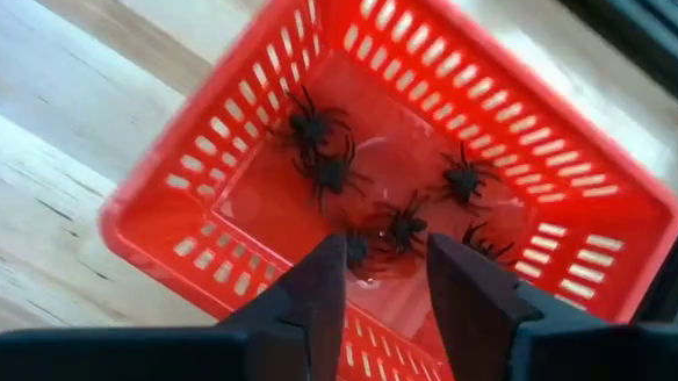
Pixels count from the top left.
### 80 mm: is the red basket seen at x=211, y=208 farther than that from the camera?
Options: No | Yes
Yes

### What is the depth value of point x=510, y=85?
Options: 125 mm | 88 mm
125 mm

### Does point x=353, y=160 appear deeper in the image than point x=497, y=92?
Options: Yes | No
Yes

### Measure the straight-line distance from point x=323, y=133 to the red basket seen at x=211, y=208.
Options: 96 mm | 55 mm
55 mm

### am i right that point x=243, y=79 is further from camera than point x=102, y=203
Options: No | Yes
No

### Compute the depth of point x=100, y=129 in camera coordinates.
Options: 152 mm | 72 mm
152 mm

### How far into the scene is point x=323, y=133, counting from the camera?
Options: 162 mm | 97 mm | 270 mm
162 mm

